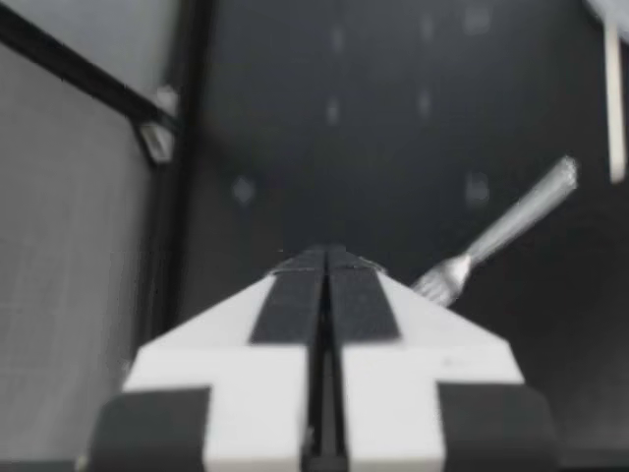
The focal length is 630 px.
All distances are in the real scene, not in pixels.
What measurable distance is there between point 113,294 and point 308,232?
21.7 cm

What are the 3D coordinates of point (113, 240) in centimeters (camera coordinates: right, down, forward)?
(-22.6, 0.8, 64.2)

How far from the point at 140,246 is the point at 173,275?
5.4cm

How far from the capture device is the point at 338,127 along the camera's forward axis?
1.921 ft

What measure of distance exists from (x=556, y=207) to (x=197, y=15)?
43.1 centimetres

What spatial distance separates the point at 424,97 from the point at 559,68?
115 millimetres

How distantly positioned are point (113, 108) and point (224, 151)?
135mm

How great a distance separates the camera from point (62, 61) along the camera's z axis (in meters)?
0.589

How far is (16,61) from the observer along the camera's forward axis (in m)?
0.561

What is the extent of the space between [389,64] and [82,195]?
325mm

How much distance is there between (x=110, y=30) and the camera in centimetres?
66.0

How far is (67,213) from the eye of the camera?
60.2cm

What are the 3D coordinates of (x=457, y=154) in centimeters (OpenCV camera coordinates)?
(10.5, -6.7, 53.6)

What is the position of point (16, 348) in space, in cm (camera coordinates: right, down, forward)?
(-28.0, 10.2, 55.1)

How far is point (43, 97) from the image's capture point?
58.8 cm

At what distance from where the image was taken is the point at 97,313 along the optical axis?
24.64 inches

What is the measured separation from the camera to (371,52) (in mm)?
588

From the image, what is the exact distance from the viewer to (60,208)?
23.45 inches
